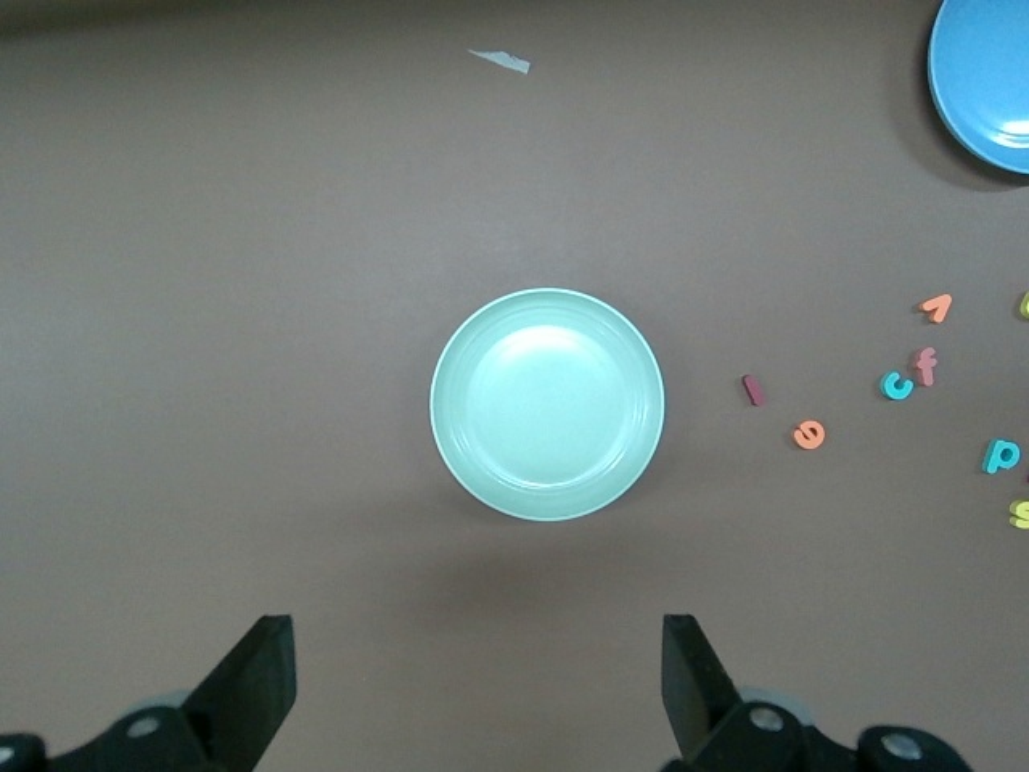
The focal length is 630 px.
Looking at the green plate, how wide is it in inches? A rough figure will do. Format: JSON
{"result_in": 8}

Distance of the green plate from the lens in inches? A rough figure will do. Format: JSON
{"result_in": 21}

